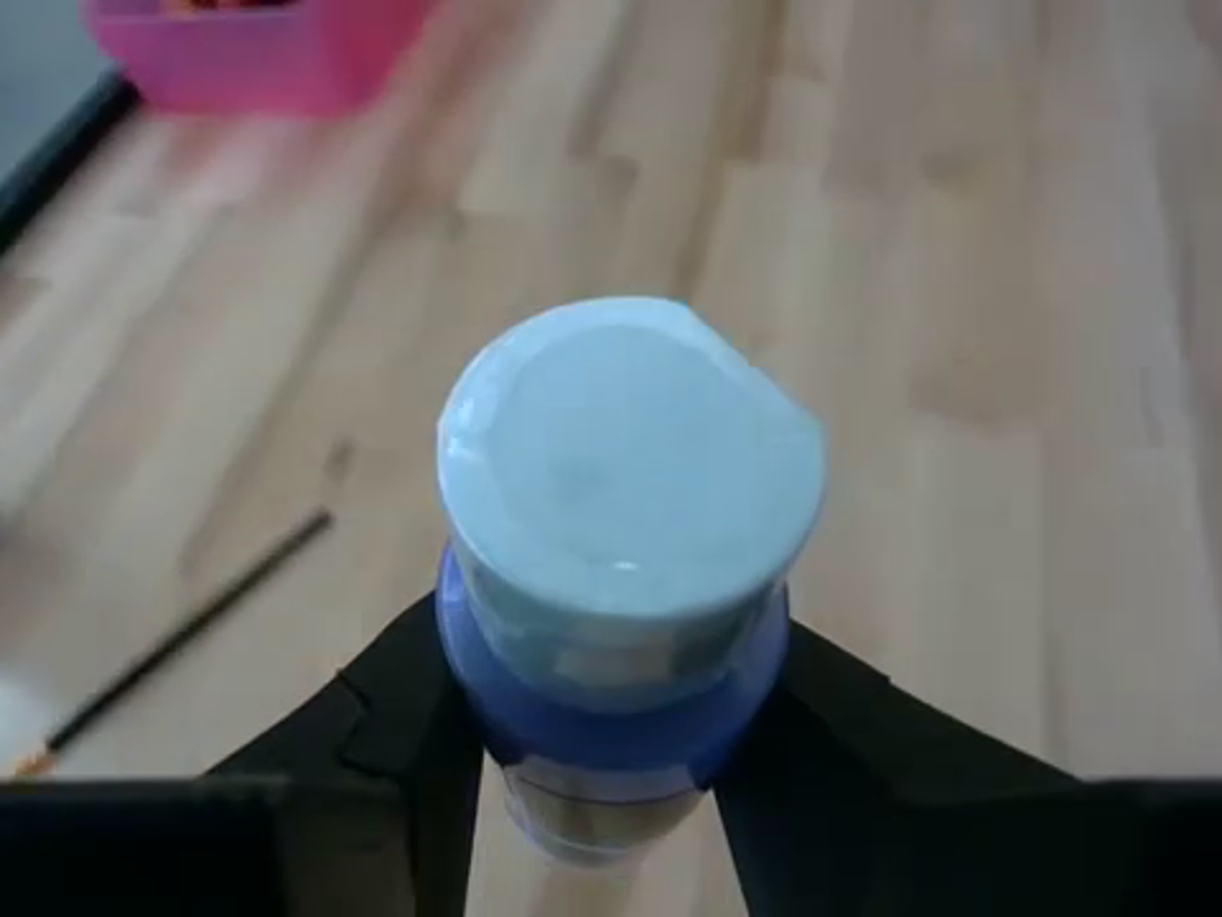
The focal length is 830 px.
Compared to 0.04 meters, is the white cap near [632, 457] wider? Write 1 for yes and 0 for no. 0
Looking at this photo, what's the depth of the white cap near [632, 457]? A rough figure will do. The white cap near [632, 457] sits about 6 centimeters away.
